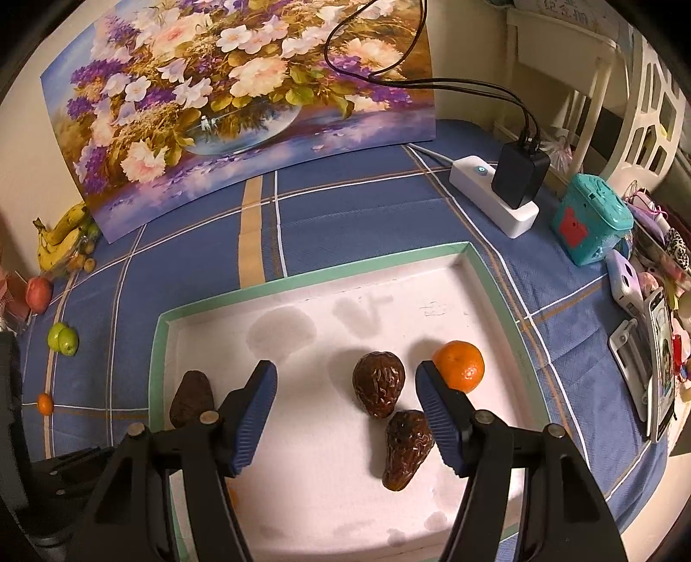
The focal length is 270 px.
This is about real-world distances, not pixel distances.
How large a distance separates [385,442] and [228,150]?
387mm

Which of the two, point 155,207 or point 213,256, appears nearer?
point 213,256

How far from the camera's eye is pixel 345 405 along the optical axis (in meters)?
0.184

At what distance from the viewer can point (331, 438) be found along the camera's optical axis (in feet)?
0.565

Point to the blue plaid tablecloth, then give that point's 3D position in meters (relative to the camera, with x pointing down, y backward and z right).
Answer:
(346,207), at (-0.100, -0.285, 0.002)

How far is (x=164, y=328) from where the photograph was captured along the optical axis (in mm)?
209

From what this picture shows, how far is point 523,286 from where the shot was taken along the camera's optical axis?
8.36 inches

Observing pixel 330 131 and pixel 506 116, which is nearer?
pixel 330 131

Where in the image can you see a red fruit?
(38, 294)

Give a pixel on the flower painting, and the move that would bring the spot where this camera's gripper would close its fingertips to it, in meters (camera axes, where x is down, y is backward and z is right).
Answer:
[241, 99], offset (-0.294, -0.129, -0.135)

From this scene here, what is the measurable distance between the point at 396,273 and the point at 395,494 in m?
0.179

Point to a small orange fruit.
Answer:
(44,403)

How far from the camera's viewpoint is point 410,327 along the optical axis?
20.9 cm

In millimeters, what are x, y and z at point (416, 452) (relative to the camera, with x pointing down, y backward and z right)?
(95, -137, 44)

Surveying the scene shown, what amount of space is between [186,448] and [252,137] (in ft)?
1.203

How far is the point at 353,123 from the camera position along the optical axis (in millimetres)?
317

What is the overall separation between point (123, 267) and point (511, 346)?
1.571 ft

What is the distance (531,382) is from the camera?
151 mm

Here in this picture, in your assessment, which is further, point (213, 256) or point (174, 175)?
point (174, 175)

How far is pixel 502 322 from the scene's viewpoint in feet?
0.606

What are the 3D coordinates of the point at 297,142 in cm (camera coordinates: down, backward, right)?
(-21.5, -32.3, -6.5)
